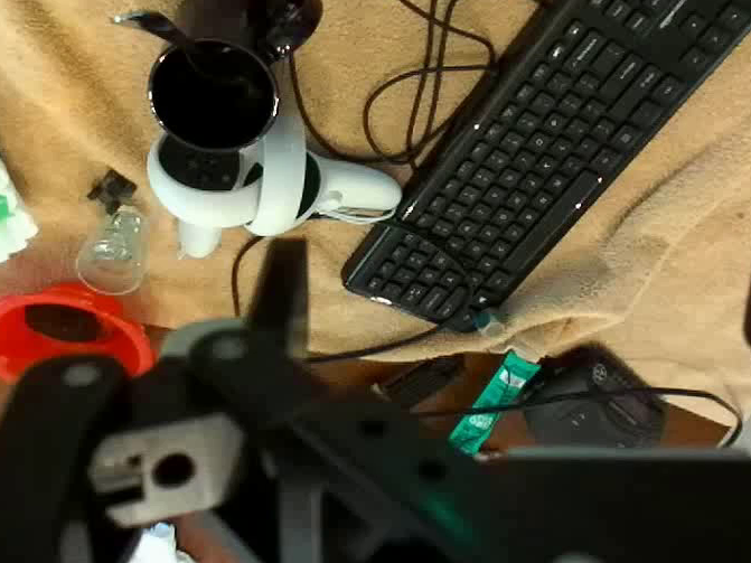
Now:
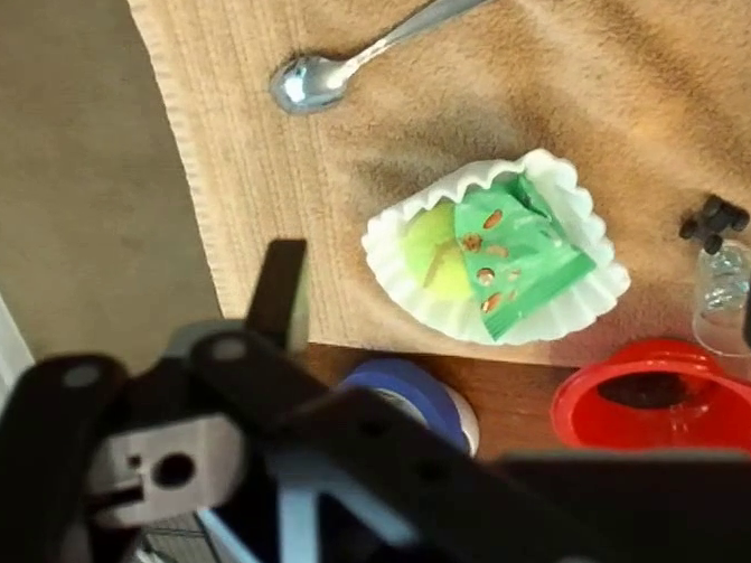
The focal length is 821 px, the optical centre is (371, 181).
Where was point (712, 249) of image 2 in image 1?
[111, 210]
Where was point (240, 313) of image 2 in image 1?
out of view
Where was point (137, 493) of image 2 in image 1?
on the gripper
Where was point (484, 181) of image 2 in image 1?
out of view
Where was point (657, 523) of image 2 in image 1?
on the gripper
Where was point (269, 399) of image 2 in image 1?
on the gripper
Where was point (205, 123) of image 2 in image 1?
out of view
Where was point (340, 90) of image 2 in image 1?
out of view
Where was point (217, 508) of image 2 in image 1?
on the gripper
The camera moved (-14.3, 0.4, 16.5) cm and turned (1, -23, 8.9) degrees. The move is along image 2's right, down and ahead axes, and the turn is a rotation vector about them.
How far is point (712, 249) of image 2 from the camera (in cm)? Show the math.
Match in image 1: (111, 210)
Lens distortion: small
Corrected for the turn = (111, 210) rotated by (-1, 23, -8.9) degrees = (456, 236)
Disparity in x = 456 - 712 = -256 px
Pixels from centre = 456 - 371 = 85 px
Depth = (focal length * move right - pixels from centre * move ahead) / disparity = (821 * (-14.3) - 85 * 16.5) / (-256) = (-11740.3 - 1402.5) / (-256) = -13142.8 / (-256) = 51.3 cm
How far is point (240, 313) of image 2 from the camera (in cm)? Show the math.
Match in image 1: out of view, so can't triangulate
Depth by eye ≈ 66.7 cm
